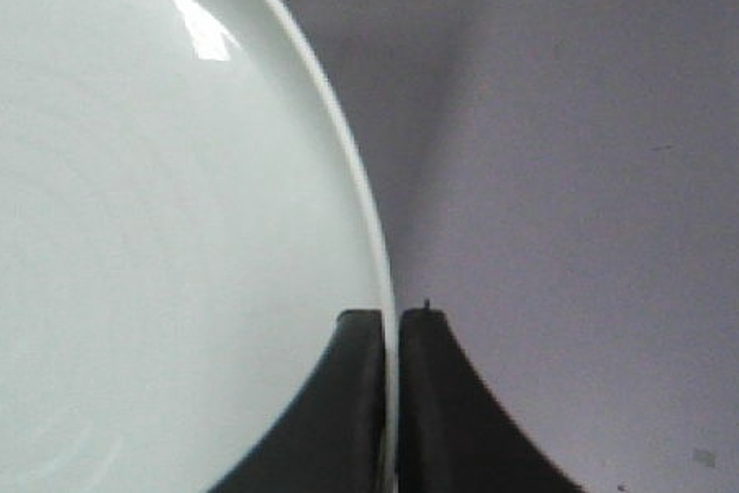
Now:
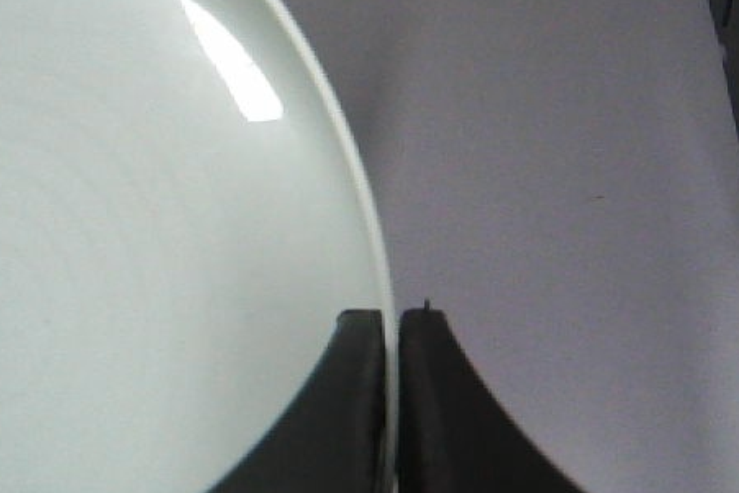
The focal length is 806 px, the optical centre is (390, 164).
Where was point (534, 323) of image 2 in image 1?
[599, 256]
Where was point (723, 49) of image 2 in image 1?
out of view
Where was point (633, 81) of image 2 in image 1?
[706, 45]
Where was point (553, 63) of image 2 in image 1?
[627, 25]
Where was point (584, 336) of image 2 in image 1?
[646, 270]
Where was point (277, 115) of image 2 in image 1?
moved
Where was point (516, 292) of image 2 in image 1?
[583, 228]
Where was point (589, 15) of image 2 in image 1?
out of view
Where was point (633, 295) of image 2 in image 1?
[695, 237]
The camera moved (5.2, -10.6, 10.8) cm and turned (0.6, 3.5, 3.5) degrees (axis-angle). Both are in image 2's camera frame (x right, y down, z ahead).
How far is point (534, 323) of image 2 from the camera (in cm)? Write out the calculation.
Match in image 1: (599, 256)
Lens distortion: small
Without the rotation = (599, 256) rotated by (-0.6, -3.5, -3.5) degrees = (553, 252)
Parallax in y = 252 - 323 = -71 px
Pixels from centre = 252 - 164 = 88 px
Depth = (focal length * move down - pixels from centre * move ahead) / parallax = (806 * (-10.6) - 88 * 10.8) / (-71) = (-8543.6 - 950.4) / (-71) = -9494 / (-71) = 133.7 cm
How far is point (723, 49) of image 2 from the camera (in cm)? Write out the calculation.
Match in image 1: out of view, so can't triangulate
Estimated depth ~ 179.8 cm
